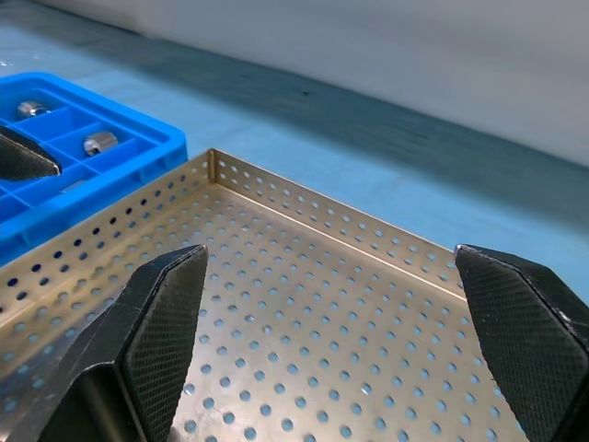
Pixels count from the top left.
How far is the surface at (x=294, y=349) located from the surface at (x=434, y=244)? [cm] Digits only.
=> 13.3
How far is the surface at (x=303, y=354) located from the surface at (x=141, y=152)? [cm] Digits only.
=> 23.7
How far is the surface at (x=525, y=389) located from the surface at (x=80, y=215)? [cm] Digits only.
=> 27.1
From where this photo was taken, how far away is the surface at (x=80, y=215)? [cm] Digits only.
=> 25.6
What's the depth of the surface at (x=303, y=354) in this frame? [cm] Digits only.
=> 23.8
